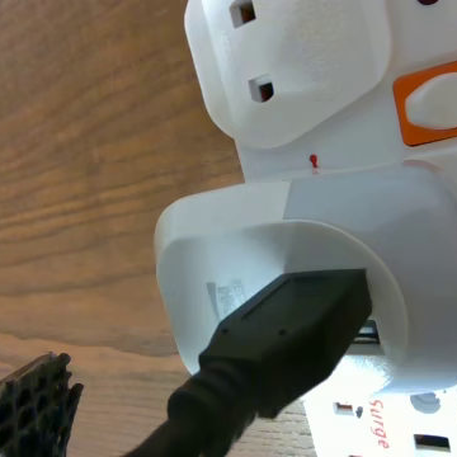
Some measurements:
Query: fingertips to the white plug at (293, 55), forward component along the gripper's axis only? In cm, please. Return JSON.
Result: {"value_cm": 3.0}
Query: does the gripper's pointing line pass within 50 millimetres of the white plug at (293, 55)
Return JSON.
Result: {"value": false}
